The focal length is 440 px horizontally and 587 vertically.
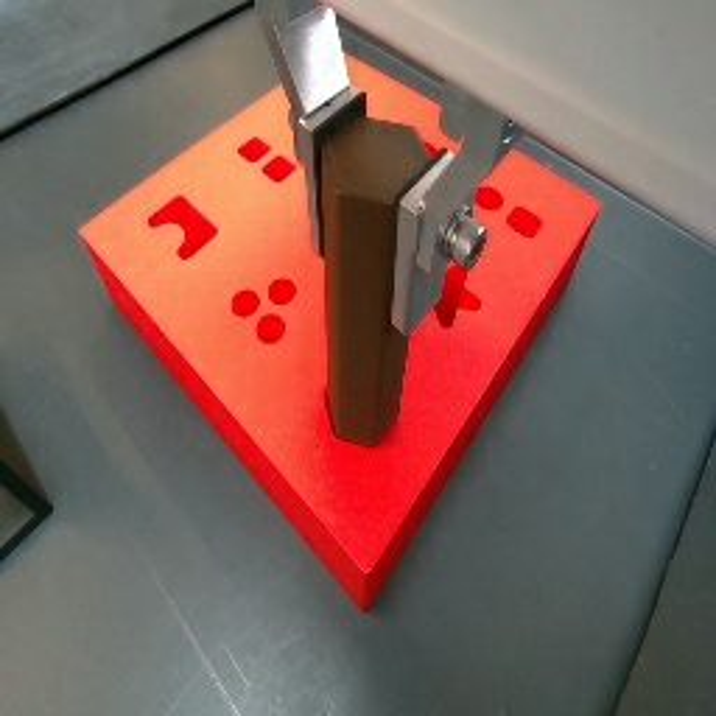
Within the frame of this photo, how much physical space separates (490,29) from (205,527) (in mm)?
214

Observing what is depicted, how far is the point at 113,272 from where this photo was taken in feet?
0.80

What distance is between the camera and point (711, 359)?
0.28 m

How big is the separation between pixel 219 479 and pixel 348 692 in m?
0.10

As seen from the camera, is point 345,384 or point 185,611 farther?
point 185,611

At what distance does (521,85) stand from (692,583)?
216 mm

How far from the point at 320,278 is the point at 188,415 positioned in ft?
0.33

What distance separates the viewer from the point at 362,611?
20.8 cm

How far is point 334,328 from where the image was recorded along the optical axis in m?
0.15

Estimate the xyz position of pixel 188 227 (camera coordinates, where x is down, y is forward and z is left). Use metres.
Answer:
(-0.058, 0.258, 0.096)

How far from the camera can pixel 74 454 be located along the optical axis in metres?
0.25

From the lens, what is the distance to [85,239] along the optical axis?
0.26 metres

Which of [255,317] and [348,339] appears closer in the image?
[348,339]

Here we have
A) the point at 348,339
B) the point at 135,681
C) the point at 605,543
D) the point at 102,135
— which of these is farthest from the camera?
the point at 102,135

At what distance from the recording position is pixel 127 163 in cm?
36.7

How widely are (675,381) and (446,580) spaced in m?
0.18

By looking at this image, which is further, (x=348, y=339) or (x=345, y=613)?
(x=345, y=613)

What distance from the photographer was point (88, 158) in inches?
14.62

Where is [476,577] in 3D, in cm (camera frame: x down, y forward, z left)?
(8.2, 21.6, -6.3)

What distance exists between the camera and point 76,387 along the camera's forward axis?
266 mm

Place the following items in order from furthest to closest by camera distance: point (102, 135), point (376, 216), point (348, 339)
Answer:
1. point (102, 135)
2. point (348, 339)
3. point (376, 216)

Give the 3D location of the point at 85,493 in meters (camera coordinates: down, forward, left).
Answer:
(0.055, 0.235, 0.144)

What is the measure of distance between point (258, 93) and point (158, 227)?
0.21 metres
